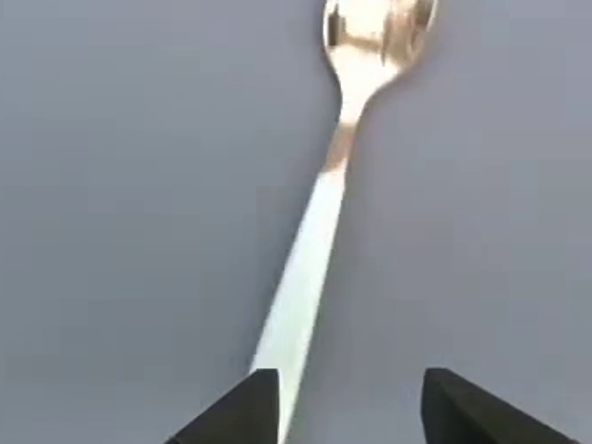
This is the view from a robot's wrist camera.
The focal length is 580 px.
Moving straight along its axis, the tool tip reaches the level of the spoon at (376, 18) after 85 millimetres.
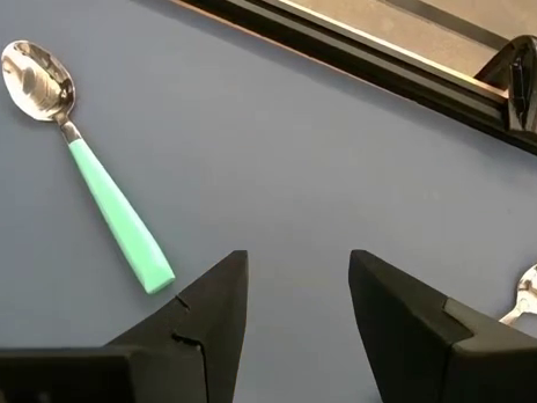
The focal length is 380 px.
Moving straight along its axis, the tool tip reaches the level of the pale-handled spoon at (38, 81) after 167 millimetres.
